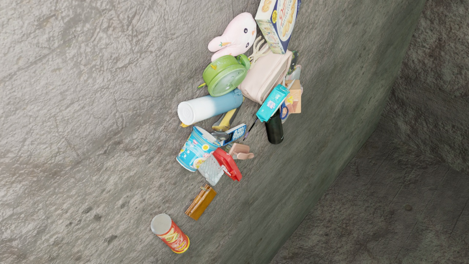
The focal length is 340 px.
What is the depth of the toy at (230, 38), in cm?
89.2
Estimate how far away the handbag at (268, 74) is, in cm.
112.9
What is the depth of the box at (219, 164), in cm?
116.0
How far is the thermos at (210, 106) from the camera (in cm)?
95.3
